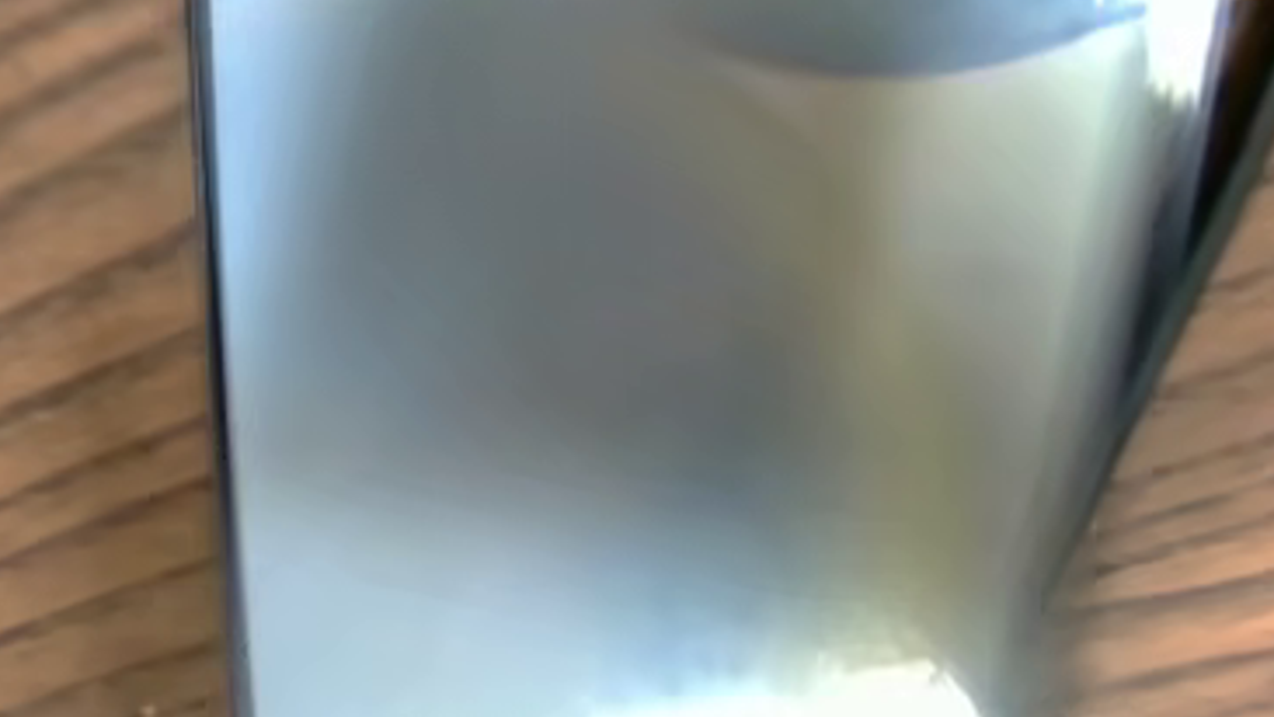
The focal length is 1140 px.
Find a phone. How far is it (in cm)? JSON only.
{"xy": [701, 88], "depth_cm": 9.7}
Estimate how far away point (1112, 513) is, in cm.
11.3
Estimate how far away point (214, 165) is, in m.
0.102
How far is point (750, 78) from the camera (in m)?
0.097
